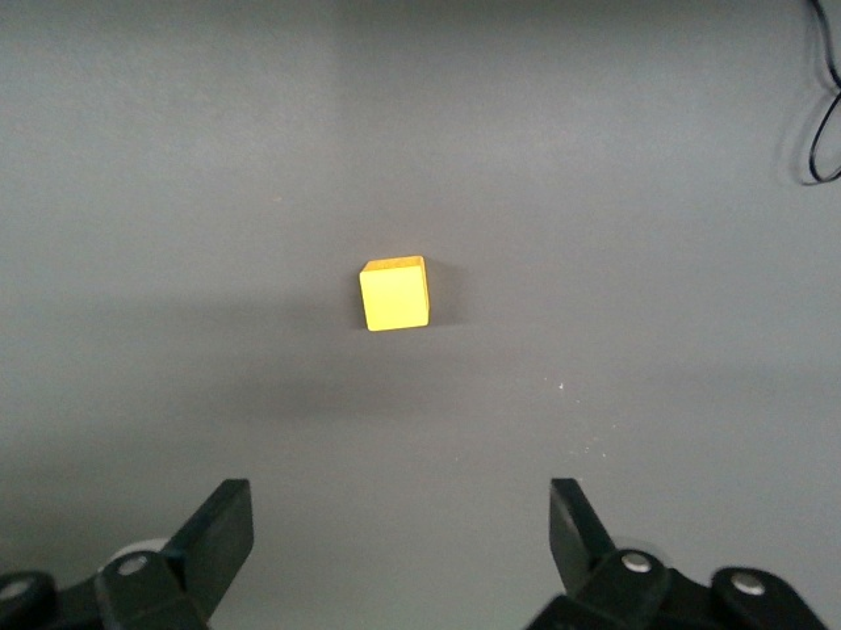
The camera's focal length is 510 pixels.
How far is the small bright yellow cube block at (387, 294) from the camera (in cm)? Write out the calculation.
Physical size ≈ 5.1 cm
Opposite edges: (363, 297), (426, 290)
Size in the image = √((426 - 363)² + (297 - 290)²) = 63 px
Distance = focal length · physical size / size in the image = 510 · 5.1 / 63 = 41.3 cm
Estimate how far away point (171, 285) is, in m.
0.466
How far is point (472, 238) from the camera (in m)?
0.449
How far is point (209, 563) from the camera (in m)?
0.123
